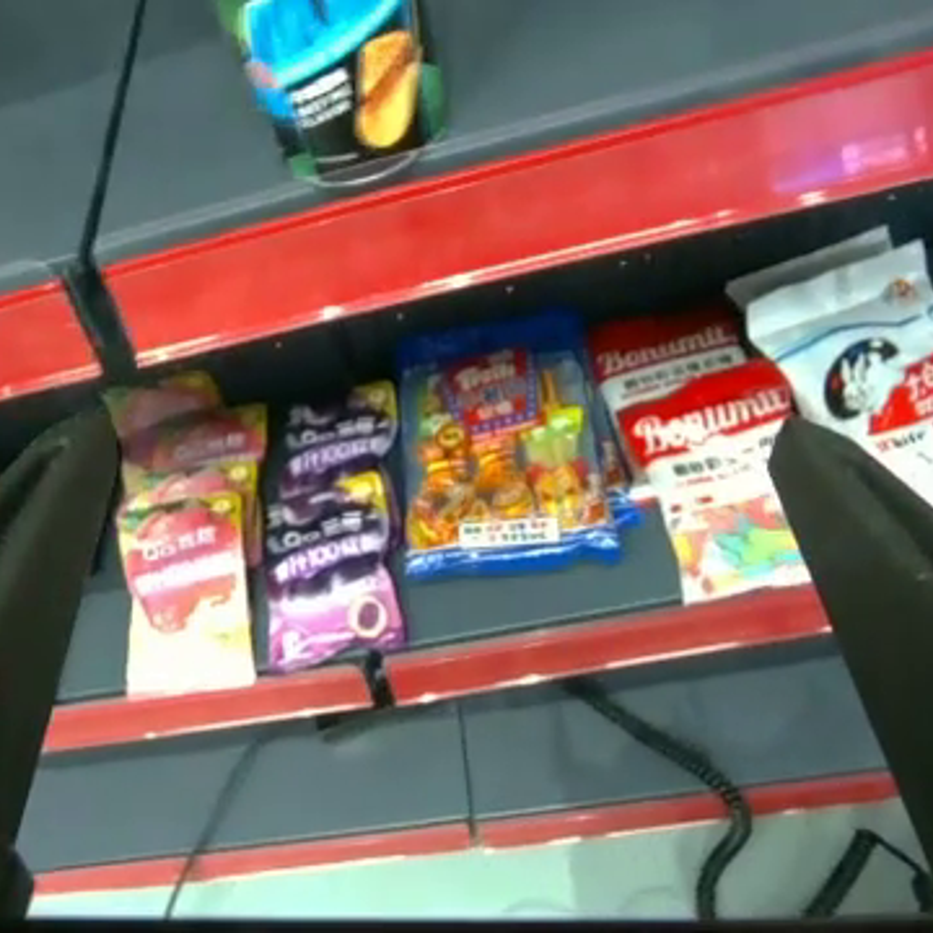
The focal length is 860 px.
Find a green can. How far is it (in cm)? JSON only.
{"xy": [338, 53], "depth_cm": 26.4}
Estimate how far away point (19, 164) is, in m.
0.392
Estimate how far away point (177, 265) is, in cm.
32.0
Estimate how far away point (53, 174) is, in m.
0.379
